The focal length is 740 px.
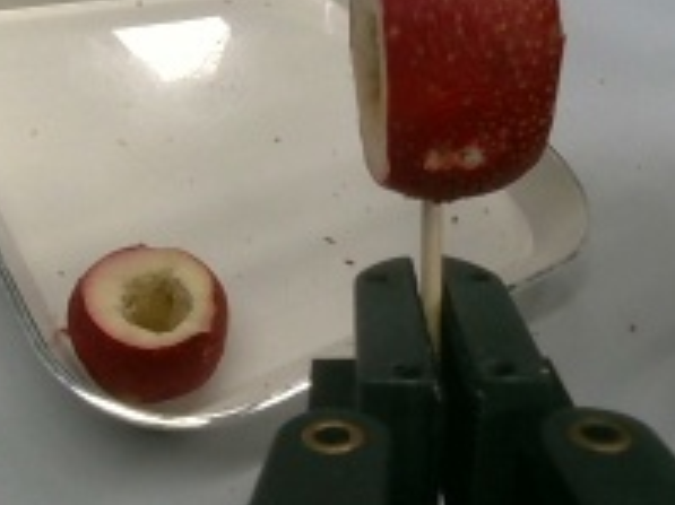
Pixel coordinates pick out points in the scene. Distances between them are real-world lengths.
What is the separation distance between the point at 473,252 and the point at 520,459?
132mm

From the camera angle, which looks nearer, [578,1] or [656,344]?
[656,344]

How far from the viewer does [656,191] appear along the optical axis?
0.826 feet

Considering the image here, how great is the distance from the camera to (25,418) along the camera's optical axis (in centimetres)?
14.2

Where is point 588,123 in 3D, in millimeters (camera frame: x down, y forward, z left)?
(-46, 266, -90)

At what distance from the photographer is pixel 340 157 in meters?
0.210

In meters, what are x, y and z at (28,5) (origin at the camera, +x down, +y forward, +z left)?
(-0.070, 0.210, 0.087)

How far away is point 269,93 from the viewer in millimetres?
218

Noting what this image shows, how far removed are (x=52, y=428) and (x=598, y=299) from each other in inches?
5.83

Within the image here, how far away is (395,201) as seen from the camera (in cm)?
20.5

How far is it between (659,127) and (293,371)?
0.190m

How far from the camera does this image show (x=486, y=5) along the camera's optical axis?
0.244ft

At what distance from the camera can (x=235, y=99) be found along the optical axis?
212 millimetres

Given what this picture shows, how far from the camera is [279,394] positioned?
5.51 inches

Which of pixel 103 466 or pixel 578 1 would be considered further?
pixel 578 1

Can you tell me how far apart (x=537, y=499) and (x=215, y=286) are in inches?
3.54

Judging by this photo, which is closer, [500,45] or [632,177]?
[500,45]
